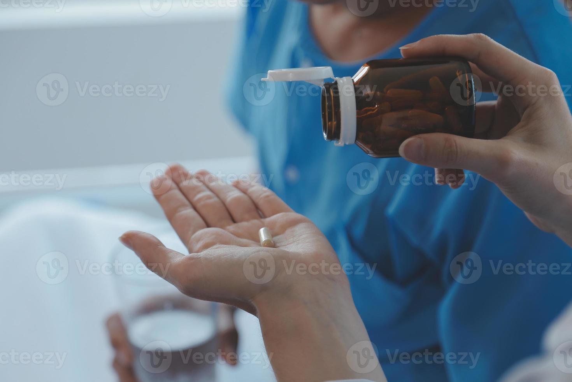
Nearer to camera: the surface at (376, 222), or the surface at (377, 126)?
The surface at (377, 126).
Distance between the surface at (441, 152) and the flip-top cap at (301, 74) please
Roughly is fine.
89 millimeters.
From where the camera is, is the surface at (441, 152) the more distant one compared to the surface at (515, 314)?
No.
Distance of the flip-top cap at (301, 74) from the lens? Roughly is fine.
407 millimeters.
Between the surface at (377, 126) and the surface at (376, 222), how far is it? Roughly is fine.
155 millimeters.
